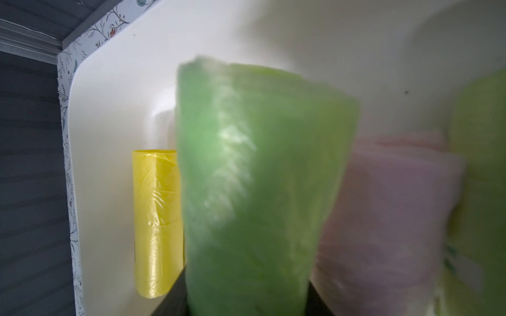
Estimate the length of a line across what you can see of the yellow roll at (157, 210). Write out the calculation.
Physical span: about 12.4 cm
Opposite edges: (156, 150), (159, 295)
Span in the image = sqrt((159 - 156)^2 + (295 - 150)^2) = 145 px
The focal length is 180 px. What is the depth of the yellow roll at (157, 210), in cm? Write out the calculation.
Depth = focal length * physical span / span in the image = 180 * 12.4 / 145 = 15.4 cm
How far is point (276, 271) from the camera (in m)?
0.05
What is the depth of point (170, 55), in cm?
12.1
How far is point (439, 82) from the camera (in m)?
0.09
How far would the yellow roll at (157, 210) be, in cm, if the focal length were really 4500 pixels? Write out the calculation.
Depth = focal length * physical span / span in the image = 4500 * 12.4 / 145 = 384.8 cm
